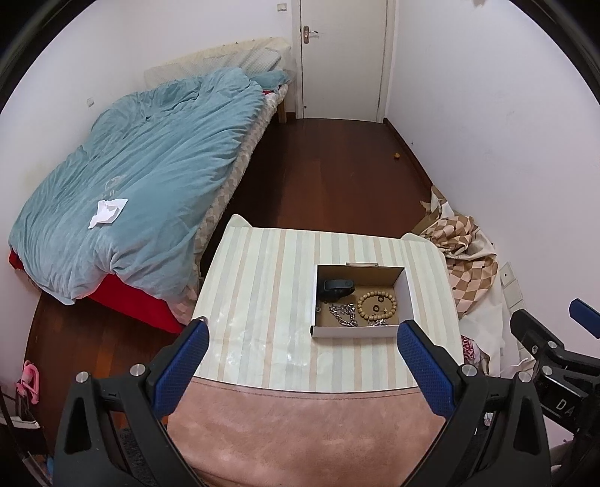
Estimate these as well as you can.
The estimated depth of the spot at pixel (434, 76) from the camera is 97.2 centimetres.
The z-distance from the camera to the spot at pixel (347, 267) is 42.4 centimetres.
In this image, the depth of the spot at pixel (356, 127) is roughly 202.1 centimetres.
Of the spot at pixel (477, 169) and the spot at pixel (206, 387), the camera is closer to the spot at pixel (206, 387).
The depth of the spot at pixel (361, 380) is 35.6 centimetres.
